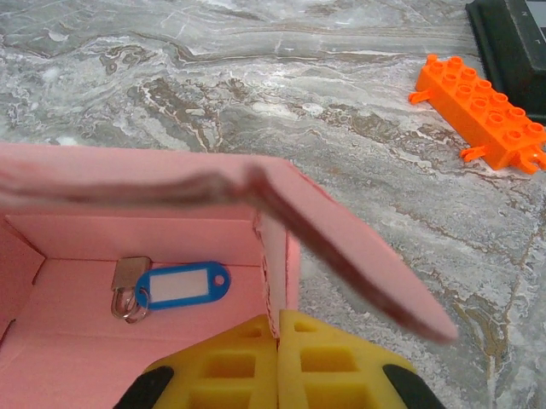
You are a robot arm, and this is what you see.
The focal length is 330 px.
Left/right direction to push the blue key tag to the orange toy brick near (503, 136): right.
The way the blue key tag must go, vertically in the frame, to land at the paper box near (88, 221) is up.
The way the orange toy brick near (503, 136) must go, vertically in the frame, to land at the blue key tag is down.
The side of the image the paper box near (88, 221) must move toward to reach the blue key tag is the right.
